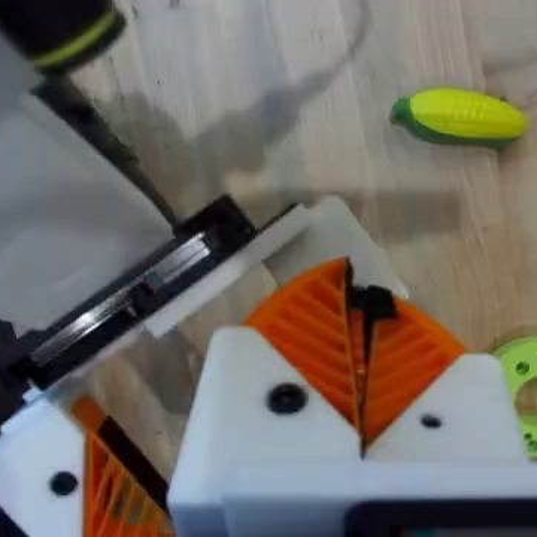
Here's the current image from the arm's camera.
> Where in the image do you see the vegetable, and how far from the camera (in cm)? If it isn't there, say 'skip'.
(460,114), 36 cm
